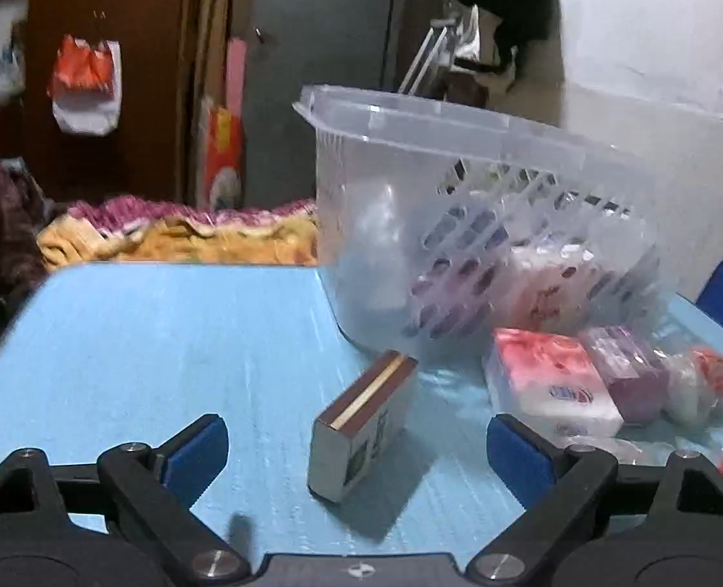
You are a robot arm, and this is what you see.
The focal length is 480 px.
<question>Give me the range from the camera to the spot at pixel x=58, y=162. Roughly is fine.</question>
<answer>194 centimeters</answer>
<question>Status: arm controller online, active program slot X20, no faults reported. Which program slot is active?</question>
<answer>The active program slot is X20.</answer>
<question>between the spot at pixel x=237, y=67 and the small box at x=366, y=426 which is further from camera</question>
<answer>the spot at pixel x=237, y=67</answer>
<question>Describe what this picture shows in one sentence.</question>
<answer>A two-fingered gripper is open in front of a small box standing on a light blue table, with a clear plastic basket and some packaged items behind it and to the right.</answer>
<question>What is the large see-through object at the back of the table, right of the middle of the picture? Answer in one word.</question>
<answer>Basket</answer>
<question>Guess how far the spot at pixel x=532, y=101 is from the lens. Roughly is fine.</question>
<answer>127 centimeters</answer>
